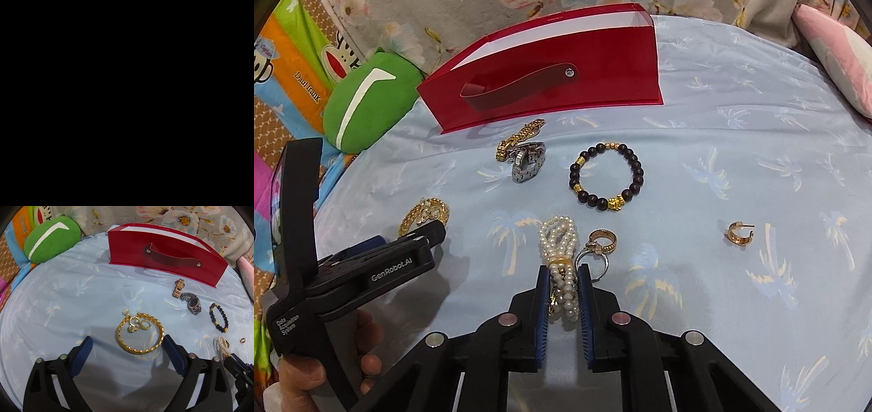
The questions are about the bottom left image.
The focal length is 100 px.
[INFO] sensor-to-point at (198, 327) distance: 125 mm.
[INFO] the point at (145, 275) depth (from camera): 204 mm.
[INFO] measured depth of the point at (179, 368): 64 mm.
